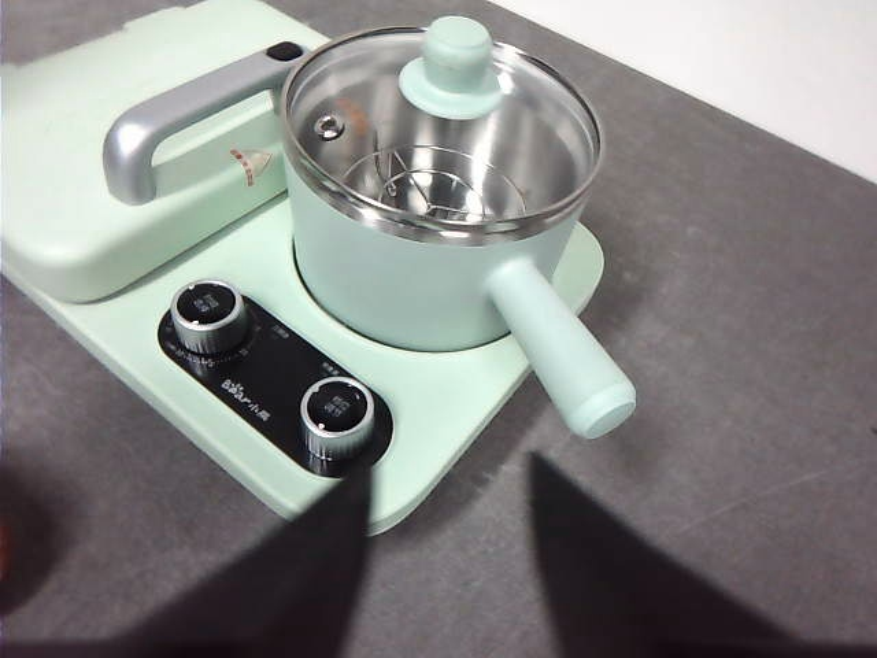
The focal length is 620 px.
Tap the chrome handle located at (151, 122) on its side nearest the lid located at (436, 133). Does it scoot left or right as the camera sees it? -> left
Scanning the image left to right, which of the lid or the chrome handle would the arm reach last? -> the lid
